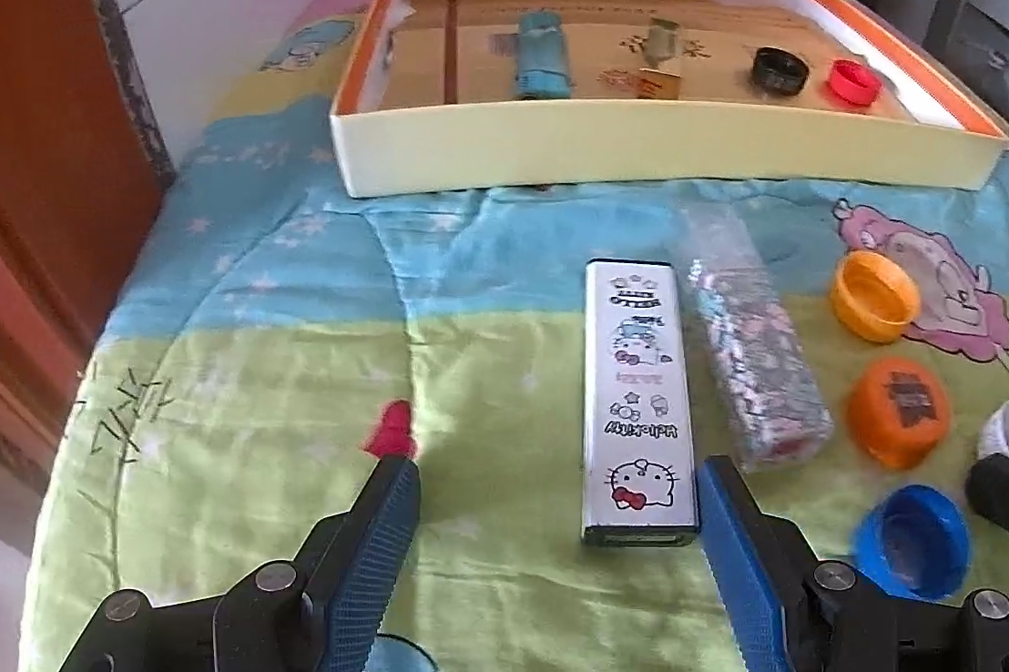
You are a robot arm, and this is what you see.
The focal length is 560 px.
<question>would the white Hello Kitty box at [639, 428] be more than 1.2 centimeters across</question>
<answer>yes</answer>
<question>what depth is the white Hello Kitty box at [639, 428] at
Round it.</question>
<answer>13 centimeters, roughly.</answer>
